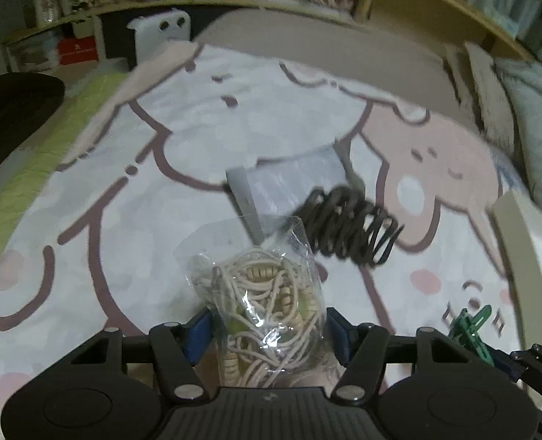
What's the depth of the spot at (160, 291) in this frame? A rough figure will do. About 8 in from the camera.
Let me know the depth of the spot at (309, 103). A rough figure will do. The camera is 15 in from the spot at (309, 103).
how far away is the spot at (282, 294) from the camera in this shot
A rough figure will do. Around 5 in.
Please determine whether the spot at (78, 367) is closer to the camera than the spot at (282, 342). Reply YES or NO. YES
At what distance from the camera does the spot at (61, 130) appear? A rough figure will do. Maybe 19 in.
